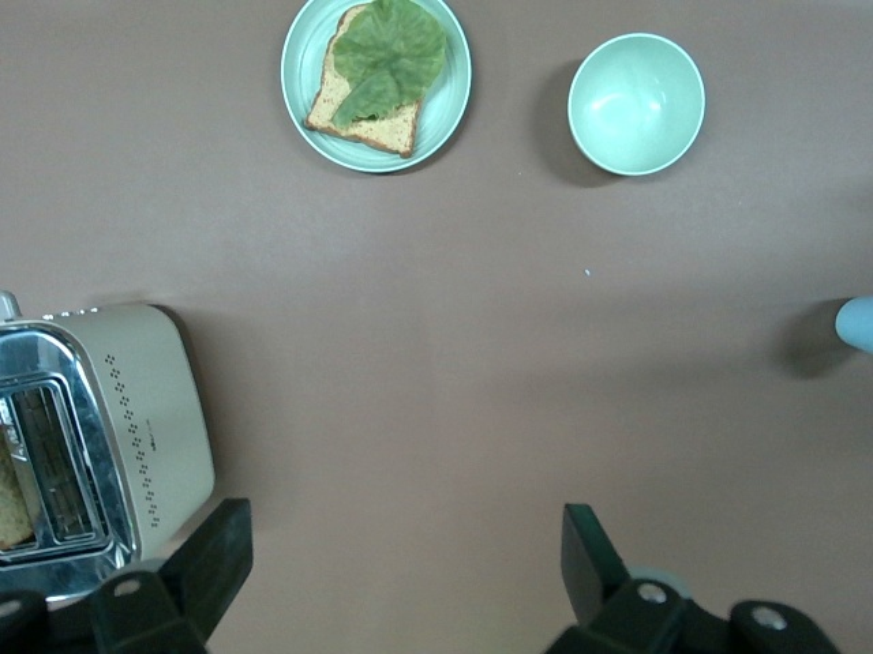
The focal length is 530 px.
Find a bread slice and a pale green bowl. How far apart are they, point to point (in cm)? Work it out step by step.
Bread slice: pixel (392, 132), depth ≈ 55.4 cm
Pale green bowl: pixel (637, 98), depth ≈ 55.6 cm
Difference across the image ≈ 26.2 cm
Depth difference = 55.6 − 55.4 = 0.2 cm
Straight-line distance = √(difference across the image² + depth difference²) = √(26.2² + 0.2²) = 26.2 cm
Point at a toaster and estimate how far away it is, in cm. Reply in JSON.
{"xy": [107, 457], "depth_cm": 44.8}
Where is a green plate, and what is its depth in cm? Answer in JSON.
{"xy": [446, 98], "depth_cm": 56.3}
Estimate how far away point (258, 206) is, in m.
0.593
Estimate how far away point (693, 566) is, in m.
0.642
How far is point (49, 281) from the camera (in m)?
0.609
